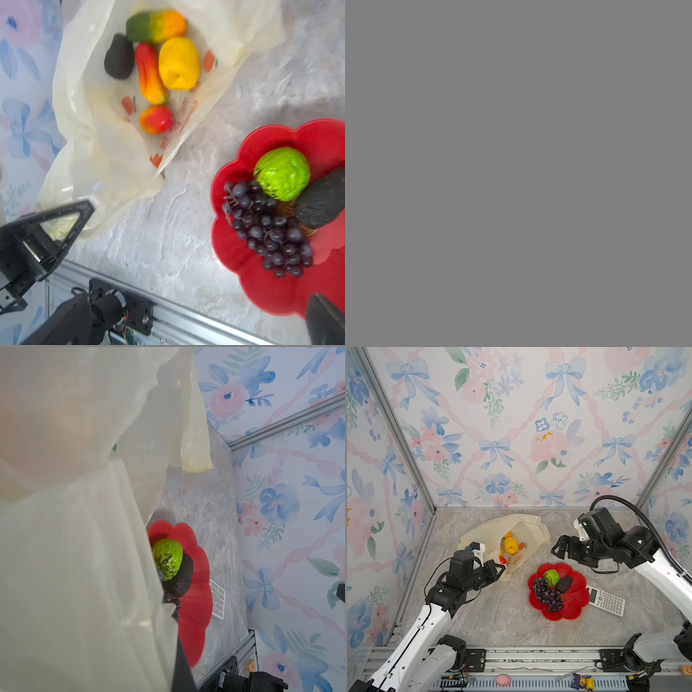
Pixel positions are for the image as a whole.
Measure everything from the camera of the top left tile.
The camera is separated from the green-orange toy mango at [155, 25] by 429 mm.
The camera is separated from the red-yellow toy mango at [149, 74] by 439 mm.
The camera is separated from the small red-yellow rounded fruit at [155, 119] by 431 mm.
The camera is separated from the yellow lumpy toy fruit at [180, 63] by 378 mm.
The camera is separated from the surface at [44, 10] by 707 mm.
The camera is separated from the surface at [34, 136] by 693 mm.
